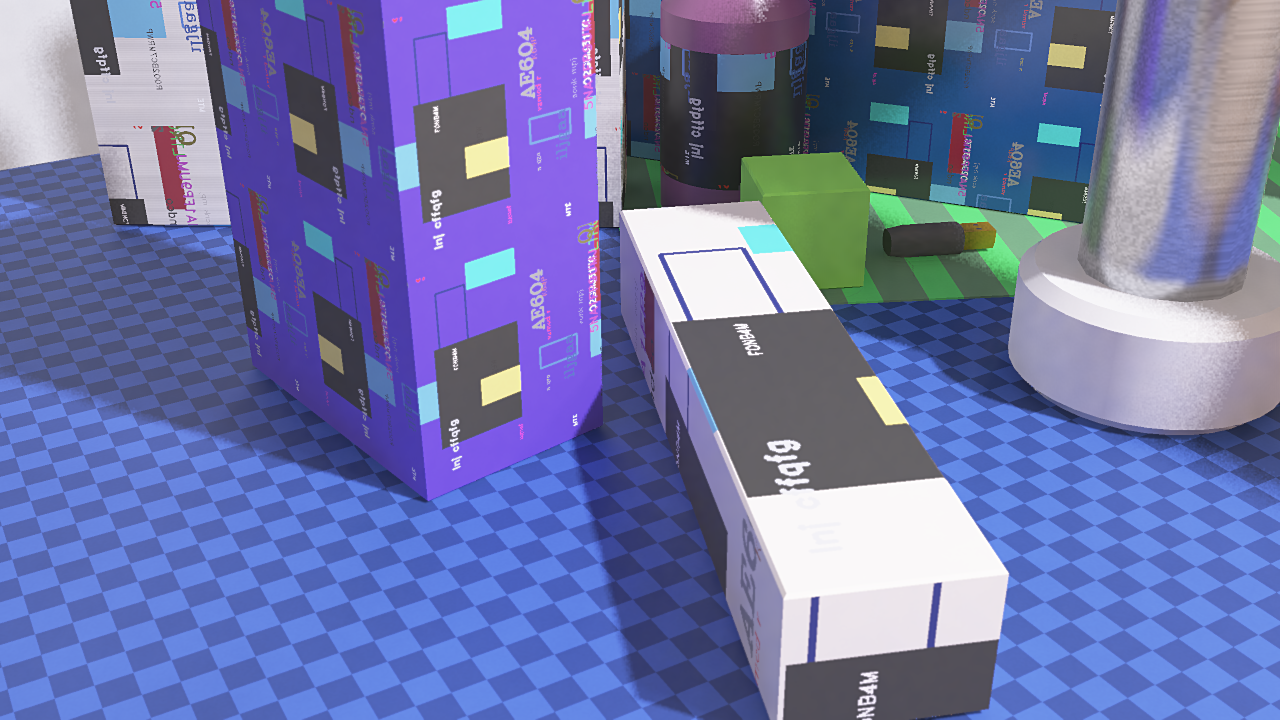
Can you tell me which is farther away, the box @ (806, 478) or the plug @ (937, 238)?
Depth comparison of the box @ (806, 478) and the plug @ (937, 238): the farther is the plug.
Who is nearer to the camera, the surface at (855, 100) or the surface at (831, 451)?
Comparing the surface at (855, 100) with the surface at (831, 451), the nearer to the camera is the surface at (831, 451).
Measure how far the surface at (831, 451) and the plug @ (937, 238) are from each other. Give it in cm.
The vector from the surface at (831, 451) to the plug @ (937, 238) has a length of 19.6 centimeters.
